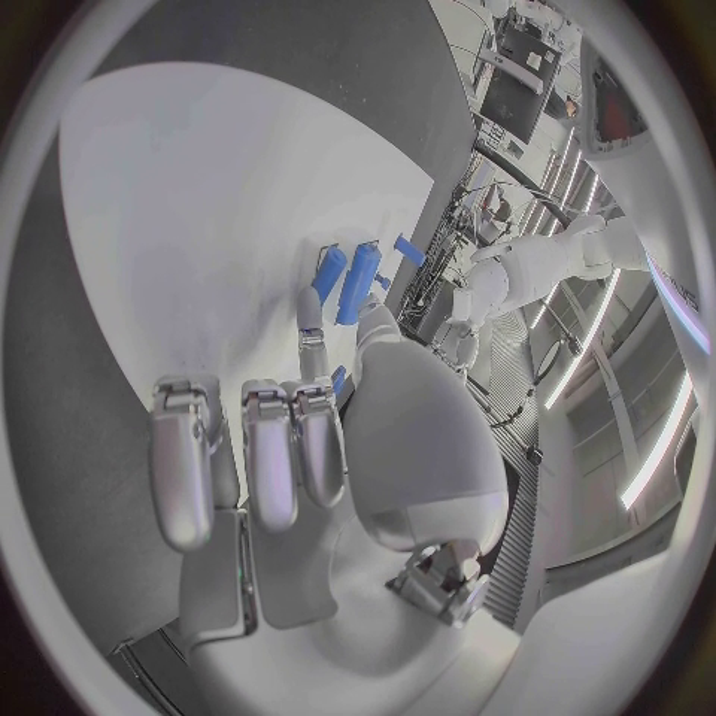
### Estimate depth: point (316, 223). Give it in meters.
~0.122 m.

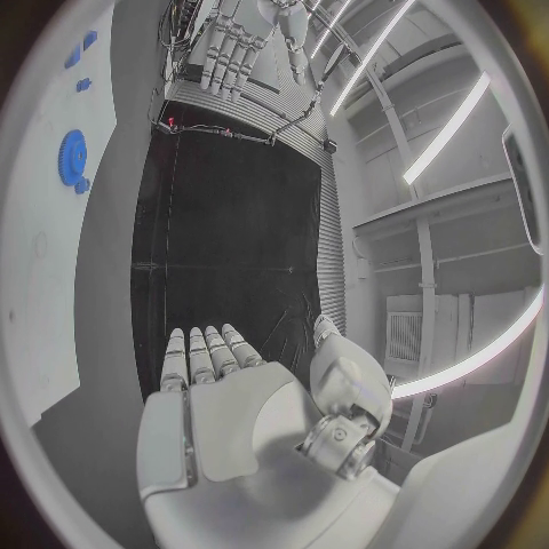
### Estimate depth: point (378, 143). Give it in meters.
~2.075 m.

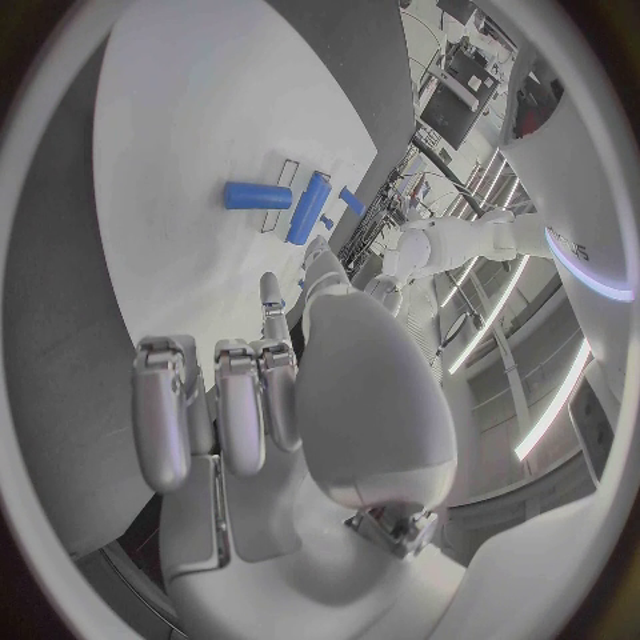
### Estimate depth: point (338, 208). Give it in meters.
~0.300 m.

